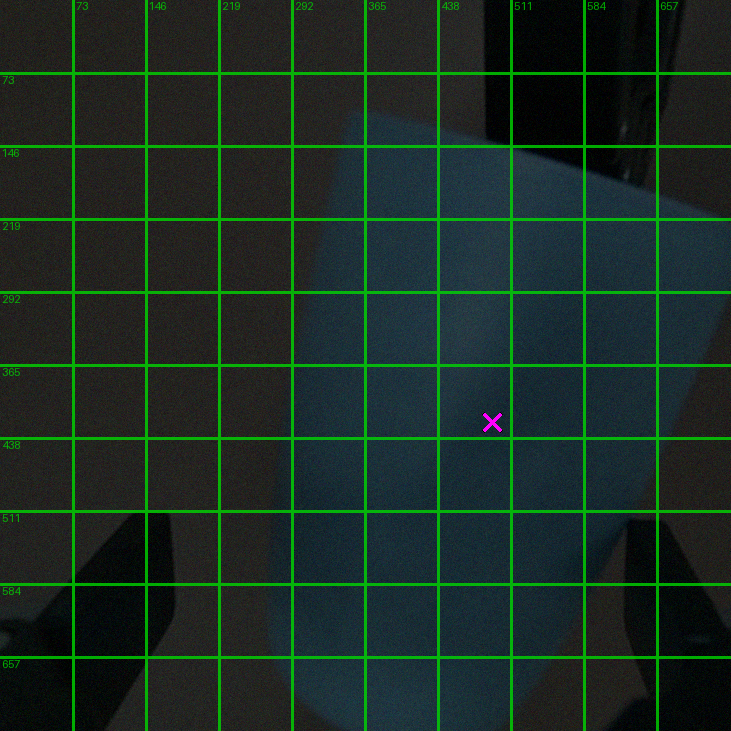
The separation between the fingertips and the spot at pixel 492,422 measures 2.2 inches.
